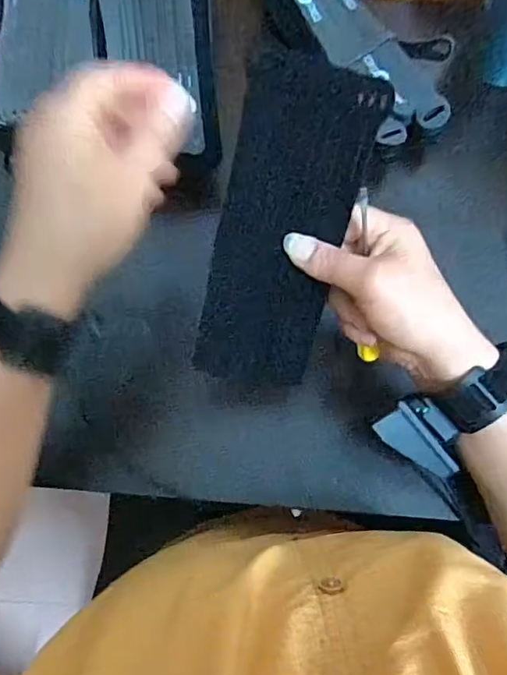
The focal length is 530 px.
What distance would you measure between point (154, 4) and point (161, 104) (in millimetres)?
223

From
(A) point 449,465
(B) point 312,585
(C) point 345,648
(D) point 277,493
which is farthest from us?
(D) point 277,493

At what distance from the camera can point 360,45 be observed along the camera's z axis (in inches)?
19.74

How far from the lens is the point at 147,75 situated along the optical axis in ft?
1.00

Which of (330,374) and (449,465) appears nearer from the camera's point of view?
(449,465)

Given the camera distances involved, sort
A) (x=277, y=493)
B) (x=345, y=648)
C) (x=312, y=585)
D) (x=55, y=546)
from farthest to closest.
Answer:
(x=55, y=546) → (x=277, y=493) → (x=312, y=585) → (x=345, y=648)

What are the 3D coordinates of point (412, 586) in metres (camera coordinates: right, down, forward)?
(0.080, 0.127, 0.255)

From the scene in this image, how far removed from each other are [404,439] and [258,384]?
0.411 ft

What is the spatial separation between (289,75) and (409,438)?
33.1 centimetres

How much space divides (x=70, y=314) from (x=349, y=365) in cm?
22.0

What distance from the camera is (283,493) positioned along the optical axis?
41.6cm

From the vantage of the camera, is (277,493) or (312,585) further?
(277,493)

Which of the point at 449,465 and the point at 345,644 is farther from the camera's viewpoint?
the point at 449,465

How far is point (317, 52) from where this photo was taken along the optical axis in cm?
50.2

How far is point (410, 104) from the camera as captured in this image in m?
0.48

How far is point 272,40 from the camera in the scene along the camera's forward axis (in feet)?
1.71

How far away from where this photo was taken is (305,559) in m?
0.30

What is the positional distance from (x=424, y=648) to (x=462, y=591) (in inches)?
1.94

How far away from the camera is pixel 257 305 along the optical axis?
0.43 meters

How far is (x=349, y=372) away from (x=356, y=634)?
0.22m

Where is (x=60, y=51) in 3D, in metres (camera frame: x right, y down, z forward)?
(-0.162, -0.233, 0.477)

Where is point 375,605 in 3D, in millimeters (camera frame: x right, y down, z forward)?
(61, 134, 249)

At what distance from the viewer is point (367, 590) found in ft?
0.85
